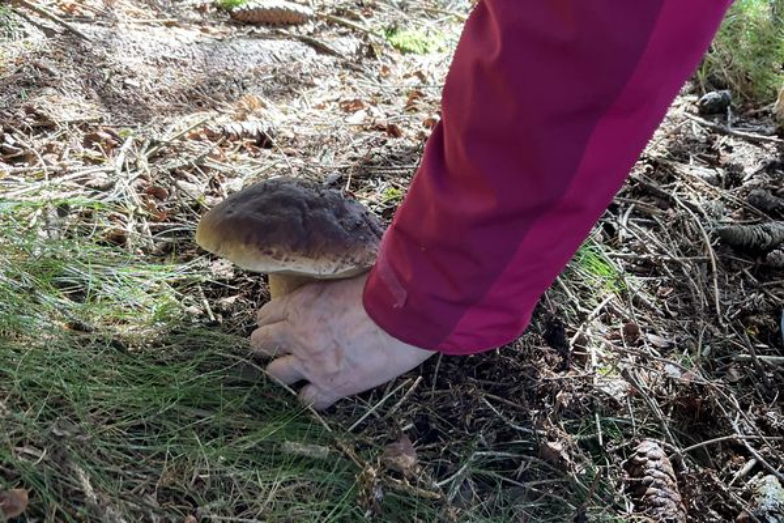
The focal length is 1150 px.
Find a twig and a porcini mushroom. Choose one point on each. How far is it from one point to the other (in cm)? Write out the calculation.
Twig: pixel (711, 258), depth ≈ 102.5 cm
Porcini mushroom: pixel (292, 233), depth ≈ 76.1 cm
Gap across the image ≈ 35.2 cm
Depth gap = 102.5 - 76.1 = 26.4 cm
Straight-line distance = sqrt(gap across the image^2 + depth gap^2) = sqrt(35.2^2 + 26.4^2) = 44.0 cm
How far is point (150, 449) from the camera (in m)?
0.713
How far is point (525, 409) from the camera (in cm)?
80.6
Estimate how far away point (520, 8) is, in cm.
63.1
